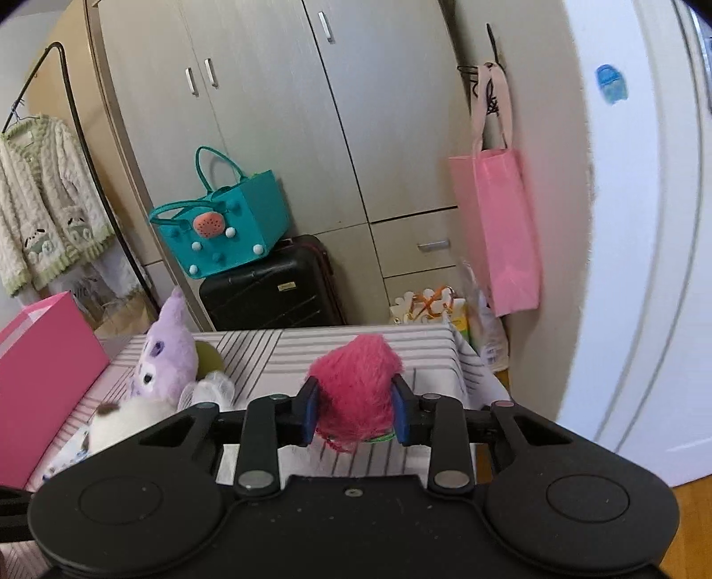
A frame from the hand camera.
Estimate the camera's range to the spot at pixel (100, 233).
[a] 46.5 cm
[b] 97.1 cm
b
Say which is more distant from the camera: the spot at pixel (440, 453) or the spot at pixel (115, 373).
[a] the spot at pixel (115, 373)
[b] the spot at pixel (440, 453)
a
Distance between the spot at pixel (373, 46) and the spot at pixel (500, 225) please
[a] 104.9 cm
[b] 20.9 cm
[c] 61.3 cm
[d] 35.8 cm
c
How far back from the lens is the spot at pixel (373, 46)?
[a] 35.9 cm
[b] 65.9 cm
b
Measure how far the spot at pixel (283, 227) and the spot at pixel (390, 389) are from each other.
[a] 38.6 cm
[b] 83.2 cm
b
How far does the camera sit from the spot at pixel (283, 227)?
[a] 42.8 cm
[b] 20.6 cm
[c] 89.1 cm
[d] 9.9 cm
c
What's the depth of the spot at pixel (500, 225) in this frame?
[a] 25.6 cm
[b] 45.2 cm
b
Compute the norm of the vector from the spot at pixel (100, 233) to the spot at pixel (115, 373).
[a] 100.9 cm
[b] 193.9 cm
a
